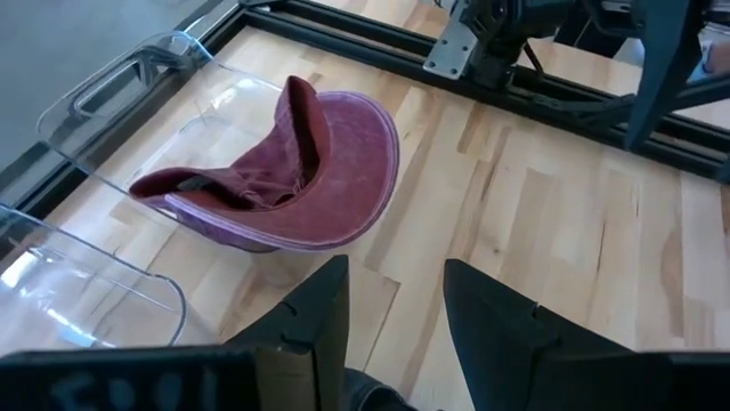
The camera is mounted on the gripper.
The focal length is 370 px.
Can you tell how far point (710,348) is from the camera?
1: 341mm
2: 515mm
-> 1
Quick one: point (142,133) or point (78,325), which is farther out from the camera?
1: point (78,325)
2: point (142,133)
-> 2
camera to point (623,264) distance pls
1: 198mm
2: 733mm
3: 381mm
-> 3
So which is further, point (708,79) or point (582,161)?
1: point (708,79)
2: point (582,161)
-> 2
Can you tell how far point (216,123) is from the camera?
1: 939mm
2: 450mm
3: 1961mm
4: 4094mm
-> 2
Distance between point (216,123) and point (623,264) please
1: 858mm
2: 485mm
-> 2
